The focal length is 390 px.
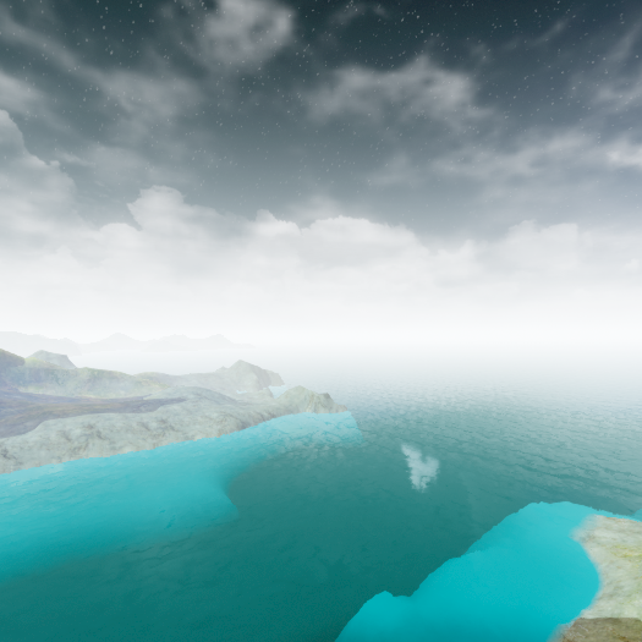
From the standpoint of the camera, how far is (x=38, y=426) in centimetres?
4202

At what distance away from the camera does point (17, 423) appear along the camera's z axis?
42507 millimetres

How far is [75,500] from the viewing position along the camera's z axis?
1312 inches

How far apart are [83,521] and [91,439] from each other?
12.7m

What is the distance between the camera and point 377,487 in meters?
52.3

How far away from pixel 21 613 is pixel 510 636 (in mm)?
30224

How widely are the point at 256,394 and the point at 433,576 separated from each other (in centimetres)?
5634

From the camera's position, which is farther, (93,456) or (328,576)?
(93,456)

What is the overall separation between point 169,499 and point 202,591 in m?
7.46

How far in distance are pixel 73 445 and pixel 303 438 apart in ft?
98.1

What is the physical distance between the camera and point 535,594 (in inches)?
730

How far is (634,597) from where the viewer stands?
52.0ft

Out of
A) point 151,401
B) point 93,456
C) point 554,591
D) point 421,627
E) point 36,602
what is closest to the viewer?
point 421,627

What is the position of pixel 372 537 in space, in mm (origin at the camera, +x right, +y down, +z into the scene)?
(5532, 23297, 41428)

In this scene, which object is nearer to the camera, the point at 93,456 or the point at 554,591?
the point at 554,591

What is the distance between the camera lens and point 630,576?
17.5m

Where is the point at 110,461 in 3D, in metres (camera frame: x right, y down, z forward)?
(-20.94, 14.31, 39.74)

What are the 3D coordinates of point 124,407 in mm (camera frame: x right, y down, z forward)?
(-24995, 11394, 50664)

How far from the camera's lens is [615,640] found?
1384 cm

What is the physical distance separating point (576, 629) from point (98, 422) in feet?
149

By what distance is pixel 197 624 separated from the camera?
29352mm

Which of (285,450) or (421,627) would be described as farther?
(285,450)

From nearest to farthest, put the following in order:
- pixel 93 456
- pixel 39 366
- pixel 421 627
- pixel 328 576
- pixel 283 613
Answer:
pixel 421 627 < pixel 283 613 < pixel 328 576 < pixel 93 456 < pixel 39 366
